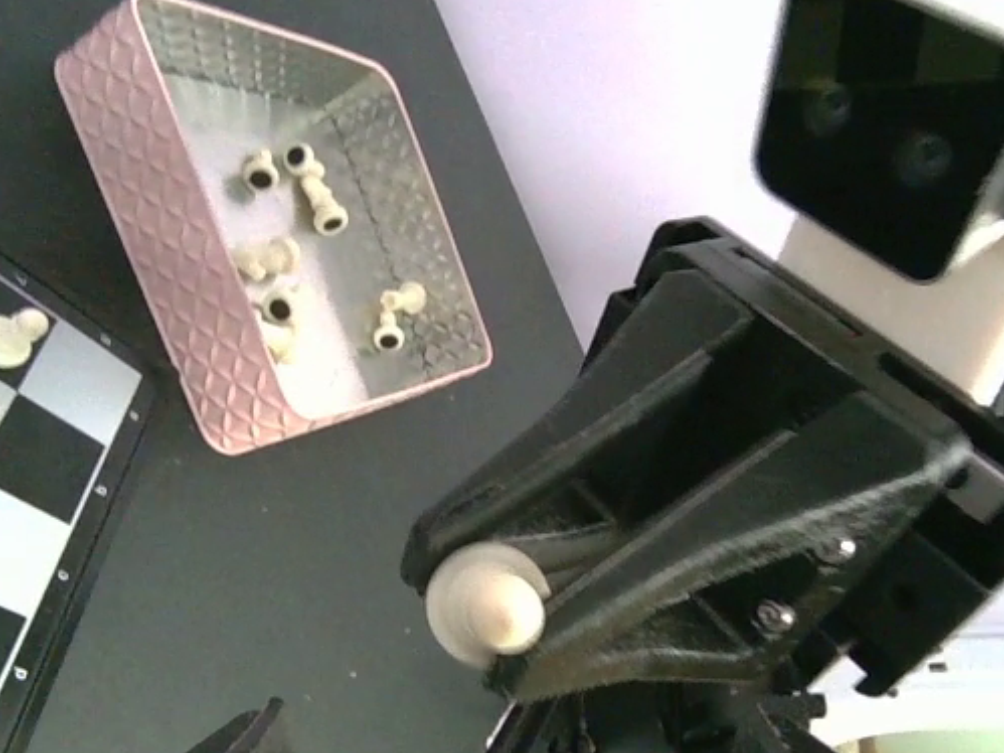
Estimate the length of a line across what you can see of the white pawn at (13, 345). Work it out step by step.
True size ≈ 1.5 cm
Endpoints: (8, 317), (17, 367)
Apparent size = √((17 - 8)² + (367 - 317)²) = 51 px
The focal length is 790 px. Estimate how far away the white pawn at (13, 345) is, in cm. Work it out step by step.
Depth = focal length · true size / apparent size = 790 · 1.5 / 51 = 23.2 cm
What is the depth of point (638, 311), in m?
0.15
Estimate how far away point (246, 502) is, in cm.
32.9
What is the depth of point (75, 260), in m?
0.29
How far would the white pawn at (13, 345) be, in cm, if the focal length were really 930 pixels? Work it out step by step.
Depth = focal length · true size / apparent size = 930 · 1.5 / 51 = 27.4 cm
